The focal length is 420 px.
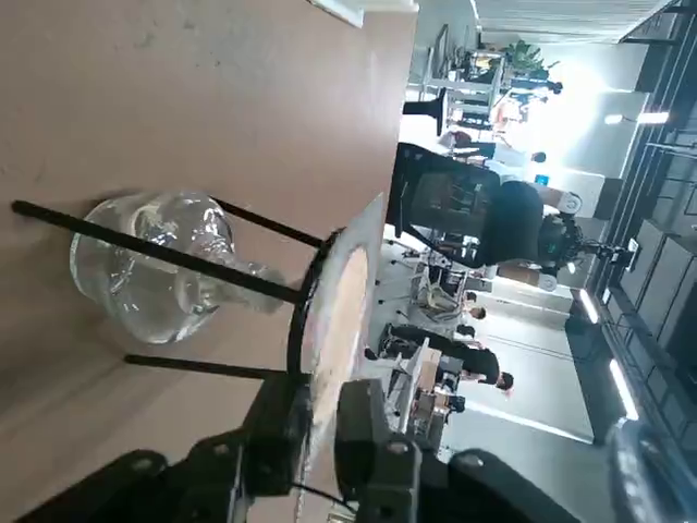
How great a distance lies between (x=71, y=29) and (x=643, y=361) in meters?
5.51

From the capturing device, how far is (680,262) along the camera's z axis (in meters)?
4.38

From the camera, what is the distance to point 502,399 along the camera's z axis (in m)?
4.74

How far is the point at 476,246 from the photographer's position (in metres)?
1.73

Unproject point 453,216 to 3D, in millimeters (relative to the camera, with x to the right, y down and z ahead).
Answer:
(426, -209, 1767)

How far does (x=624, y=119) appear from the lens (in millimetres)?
4849

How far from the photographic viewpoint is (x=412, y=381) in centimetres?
261.1

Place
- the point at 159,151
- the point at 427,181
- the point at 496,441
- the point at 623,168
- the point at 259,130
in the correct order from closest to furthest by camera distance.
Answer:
the point at 159,151, the point at 259,130, the point at 427,181, the point at 496,441, the point at 623,168

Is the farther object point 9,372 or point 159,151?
point 159,151

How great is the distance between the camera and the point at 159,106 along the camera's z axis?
0.757 feet

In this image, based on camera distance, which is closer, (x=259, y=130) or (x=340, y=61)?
(x=259, y=130)

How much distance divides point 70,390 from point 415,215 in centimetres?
163.2

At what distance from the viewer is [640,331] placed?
15.294ft

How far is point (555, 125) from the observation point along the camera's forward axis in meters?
5.04

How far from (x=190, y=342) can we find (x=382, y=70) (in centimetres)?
45.8

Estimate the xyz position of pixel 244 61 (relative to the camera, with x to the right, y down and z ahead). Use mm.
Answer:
(-75, -143, 292)

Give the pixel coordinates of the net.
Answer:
(340, 294)

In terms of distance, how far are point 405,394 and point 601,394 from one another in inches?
126.64

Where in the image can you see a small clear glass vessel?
(154, 278)
